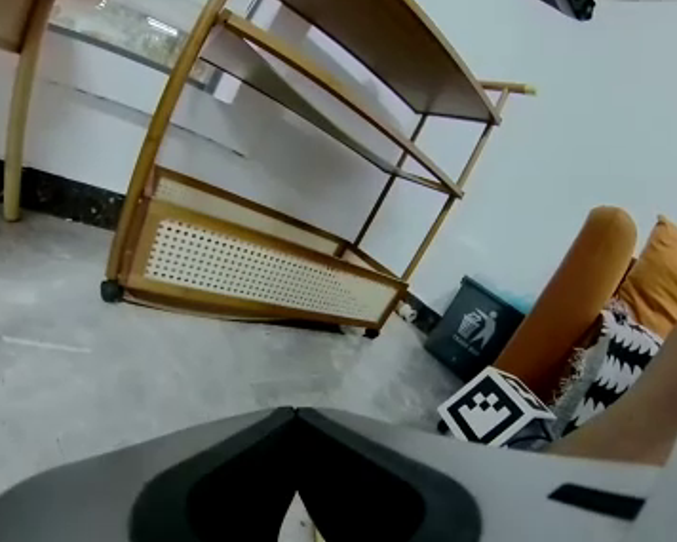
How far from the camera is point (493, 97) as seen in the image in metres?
1.023

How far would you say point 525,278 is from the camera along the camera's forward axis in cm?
101.4

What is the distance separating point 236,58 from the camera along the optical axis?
15.50 inches

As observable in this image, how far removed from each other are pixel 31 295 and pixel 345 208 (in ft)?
2.755

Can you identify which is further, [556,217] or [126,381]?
[556,217]

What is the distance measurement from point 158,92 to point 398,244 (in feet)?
3.231

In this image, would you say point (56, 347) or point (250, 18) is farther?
point (250, 18)

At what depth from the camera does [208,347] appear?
0.434m

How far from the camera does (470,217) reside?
3.828ft

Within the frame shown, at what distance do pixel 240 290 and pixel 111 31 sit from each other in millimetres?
822

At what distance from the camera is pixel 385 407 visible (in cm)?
54.9

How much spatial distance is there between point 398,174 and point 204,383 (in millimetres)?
769

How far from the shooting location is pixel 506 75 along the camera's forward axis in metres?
1.024

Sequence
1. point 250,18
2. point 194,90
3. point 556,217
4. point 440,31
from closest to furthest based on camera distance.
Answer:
point 440,31 < point 194,90 < point 250,18 < point 556,217

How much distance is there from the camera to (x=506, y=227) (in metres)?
1.084

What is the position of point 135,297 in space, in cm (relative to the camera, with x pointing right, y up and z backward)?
(-33.8, -4.6, -40.9)

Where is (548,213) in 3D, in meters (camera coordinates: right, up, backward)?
(0.814, 0.215, -1.000)

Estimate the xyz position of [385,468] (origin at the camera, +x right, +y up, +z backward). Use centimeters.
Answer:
(1.3, -5.2, -6.7)

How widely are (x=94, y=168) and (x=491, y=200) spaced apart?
4.399 feet

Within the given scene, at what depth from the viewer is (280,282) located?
53.7 cm

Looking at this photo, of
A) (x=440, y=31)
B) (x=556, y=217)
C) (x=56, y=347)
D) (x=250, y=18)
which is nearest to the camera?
(x=56, y=347)

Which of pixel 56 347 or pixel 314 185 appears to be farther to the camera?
pixel 314 185

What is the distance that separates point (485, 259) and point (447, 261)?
6.06 inches
